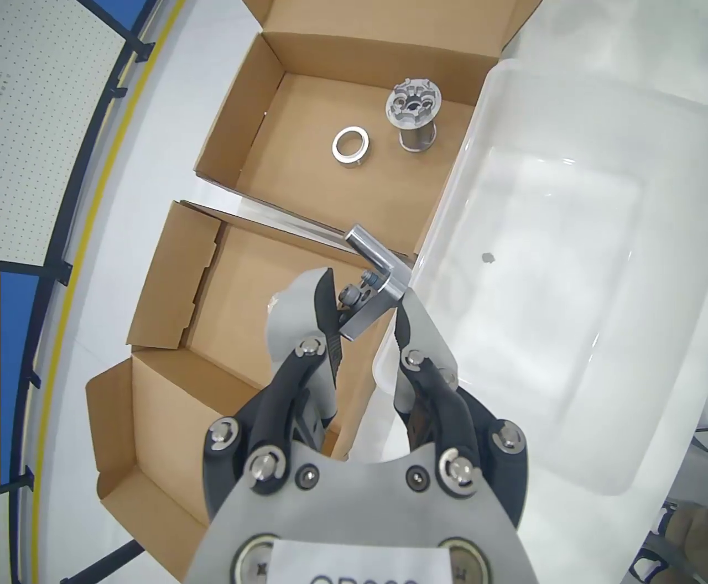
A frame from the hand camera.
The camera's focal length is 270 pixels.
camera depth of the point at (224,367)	39 centimetres
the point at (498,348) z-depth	28 centimetres
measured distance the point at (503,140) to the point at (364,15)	21 centimetres
